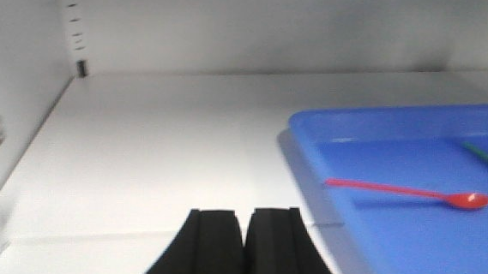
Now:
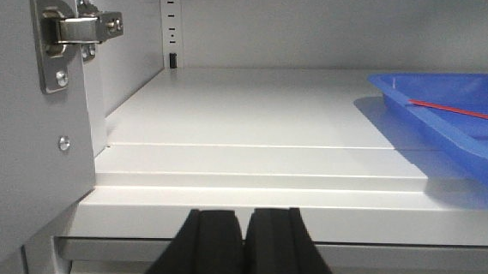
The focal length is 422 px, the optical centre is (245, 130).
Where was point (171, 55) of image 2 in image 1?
[79, 62]
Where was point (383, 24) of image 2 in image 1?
[308, 24]
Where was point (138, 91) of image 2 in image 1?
[44, 123]
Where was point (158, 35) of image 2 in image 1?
[59, 41]
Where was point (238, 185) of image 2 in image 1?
out of view
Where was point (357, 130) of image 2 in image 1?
[276, 191]
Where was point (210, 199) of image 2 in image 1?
out of view
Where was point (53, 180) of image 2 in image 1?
out of view
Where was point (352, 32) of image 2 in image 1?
[277, 32]
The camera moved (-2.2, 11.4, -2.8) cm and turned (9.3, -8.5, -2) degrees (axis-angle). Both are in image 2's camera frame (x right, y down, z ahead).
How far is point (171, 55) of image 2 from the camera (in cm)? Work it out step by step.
In image 1: (79, 62)
Lens distortion: small
Corrected for the turn = (79, 62) rotated by (-9.3, 8.5, 2) degrees = (151, 128)
Parallax in y = 128 − 55 = 73 px
Pixels from centre = 128 − 130 = -2 px
Depth = (focal length × move down − pixels from centre × move ahead) / parallax = (422 × 11.4 − (-2) × (-2.8)) / 73 = (4810.8 − 5.6) / 73 = 4805.2 / 73 = 65.8 cm
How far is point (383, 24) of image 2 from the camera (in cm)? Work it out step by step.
In image 1: (308, 24)
Lens distortion: small
Corrected for the turn = (308, 24) rotated by (-9.3, 8.5, 2) degrees = (374, 96)
Parallax in y = 96 − 24 = 72 px
Pixels from centre = 96 − 130 = -34 px
Depth = (focal length × move down − pixels from centre × move ahead) / parallax = (422 × 11.4 − (-34) × (-2.8)) / 72 = (4810.8 − 95.2) / 72 = 4715.6 / 72 = 65.5 cm
